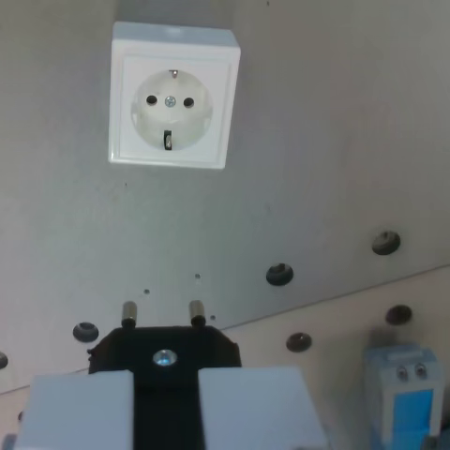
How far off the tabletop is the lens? 32 centimetres
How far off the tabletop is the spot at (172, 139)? 4 centimetres
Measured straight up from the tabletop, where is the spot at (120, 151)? 5 centimetres
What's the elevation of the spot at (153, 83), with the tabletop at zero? 4 centimetres
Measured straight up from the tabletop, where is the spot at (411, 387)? 4 centimetres
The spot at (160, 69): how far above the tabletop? 5 centimetres
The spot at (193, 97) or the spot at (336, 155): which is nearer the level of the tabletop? the spot at (336, 155)
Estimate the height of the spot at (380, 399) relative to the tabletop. 4 centimetres
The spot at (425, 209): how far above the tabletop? 0 centimetres
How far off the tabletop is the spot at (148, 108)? 3 centimetres
